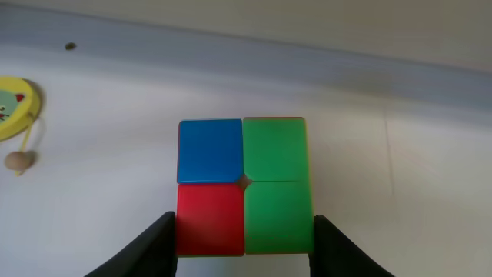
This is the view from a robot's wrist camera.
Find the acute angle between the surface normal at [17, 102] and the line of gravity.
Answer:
4 deg
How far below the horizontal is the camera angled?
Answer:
64 deg
